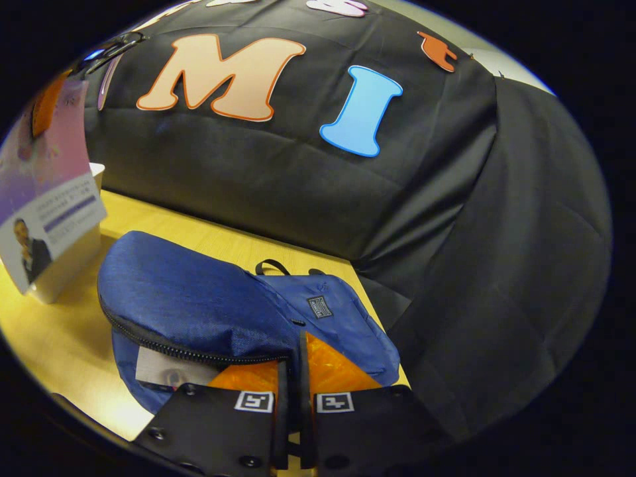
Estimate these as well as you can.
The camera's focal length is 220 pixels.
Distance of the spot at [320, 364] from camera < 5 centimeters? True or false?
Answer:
False.
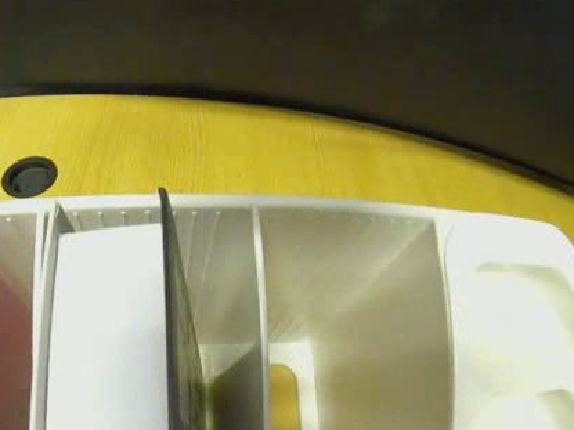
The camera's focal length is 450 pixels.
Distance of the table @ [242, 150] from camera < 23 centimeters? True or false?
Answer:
False.
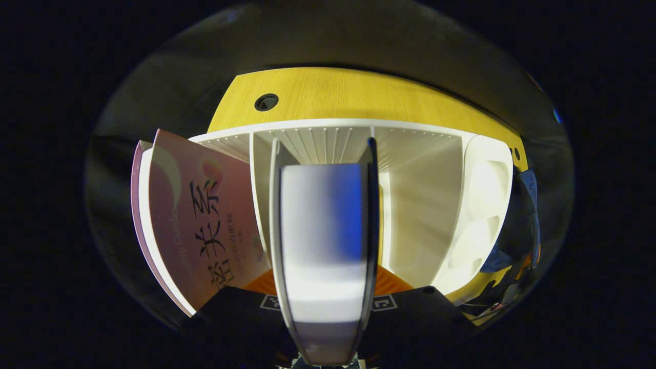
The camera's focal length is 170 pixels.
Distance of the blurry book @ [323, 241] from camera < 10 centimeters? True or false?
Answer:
True.
